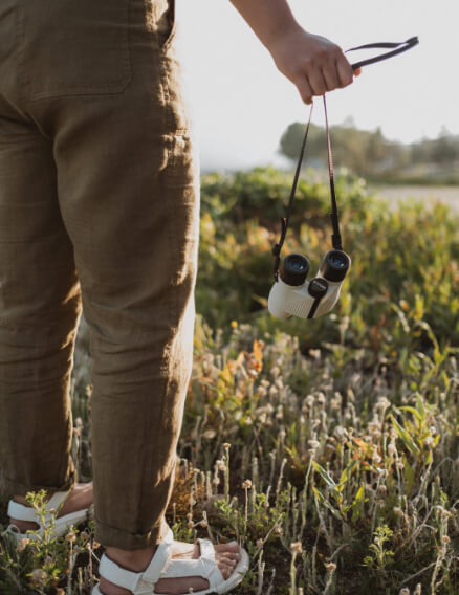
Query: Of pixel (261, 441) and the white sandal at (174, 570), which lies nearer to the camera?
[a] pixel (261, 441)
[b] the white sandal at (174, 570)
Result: [b]
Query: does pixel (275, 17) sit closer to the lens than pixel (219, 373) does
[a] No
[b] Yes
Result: [b]
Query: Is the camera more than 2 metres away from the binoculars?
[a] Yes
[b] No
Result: [b]
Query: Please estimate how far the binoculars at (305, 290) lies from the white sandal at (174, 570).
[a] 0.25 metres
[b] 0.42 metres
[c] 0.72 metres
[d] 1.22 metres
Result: [b]
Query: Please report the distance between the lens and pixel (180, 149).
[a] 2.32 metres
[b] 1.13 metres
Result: [b]
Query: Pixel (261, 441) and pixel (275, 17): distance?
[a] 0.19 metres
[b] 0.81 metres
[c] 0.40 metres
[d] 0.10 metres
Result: [b]
